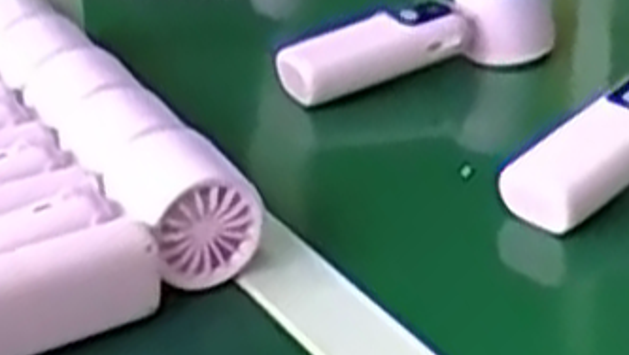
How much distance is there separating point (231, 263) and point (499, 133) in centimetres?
30.7

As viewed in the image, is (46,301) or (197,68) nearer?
(46,301)

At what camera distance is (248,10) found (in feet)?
3.506

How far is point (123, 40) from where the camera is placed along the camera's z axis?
1056 mm

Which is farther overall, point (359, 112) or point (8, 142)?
point (359, 112)

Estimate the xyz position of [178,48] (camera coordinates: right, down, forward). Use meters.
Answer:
(-0.105, -0.100, 1.106)

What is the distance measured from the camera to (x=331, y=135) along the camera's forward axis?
2.643ft

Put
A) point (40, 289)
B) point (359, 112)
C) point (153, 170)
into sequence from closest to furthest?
1. point (40, 289)
2. point (153, 170)
3. point (359, 112)

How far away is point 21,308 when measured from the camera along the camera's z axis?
54.4 centimetres

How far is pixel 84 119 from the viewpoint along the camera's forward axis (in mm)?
659

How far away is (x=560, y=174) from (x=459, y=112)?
0.204 m

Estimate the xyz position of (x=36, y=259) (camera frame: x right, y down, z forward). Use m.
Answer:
(-0.108, 0.032, 0.554)

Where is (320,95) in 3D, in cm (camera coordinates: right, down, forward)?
(0.3, -4.4, 76.5)

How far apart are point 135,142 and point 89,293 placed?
0.085 m

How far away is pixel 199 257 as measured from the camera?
593 mm

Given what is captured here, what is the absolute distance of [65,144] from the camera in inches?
25.85

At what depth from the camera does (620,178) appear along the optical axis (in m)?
0.651

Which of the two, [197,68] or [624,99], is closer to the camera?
[624,99]

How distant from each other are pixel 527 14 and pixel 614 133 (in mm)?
162

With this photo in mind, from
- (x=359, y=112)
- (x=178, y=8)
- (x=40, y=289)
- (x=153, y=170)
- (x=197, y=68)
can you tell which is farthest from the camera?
(x=197, y=68)

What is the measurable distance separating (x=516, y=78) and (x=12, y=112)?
0.317 metres

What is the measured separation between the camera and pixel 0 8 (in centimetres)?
77.0

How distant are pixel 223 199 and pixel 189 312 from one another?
5.1 centimetres
